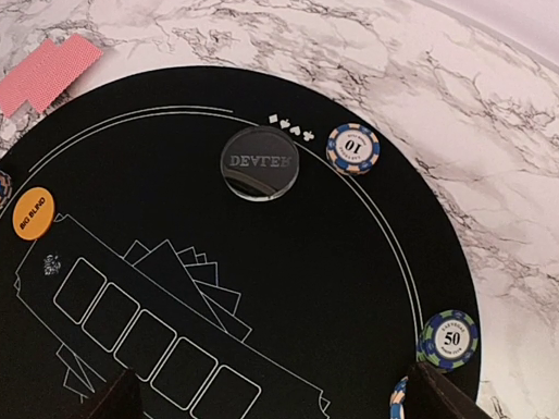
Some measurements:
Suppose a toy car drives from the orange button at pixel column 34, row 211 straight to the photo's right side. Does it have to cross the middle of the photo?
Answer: yes
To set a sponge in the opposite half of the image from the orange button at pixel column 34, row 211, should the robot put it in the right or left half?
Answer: right
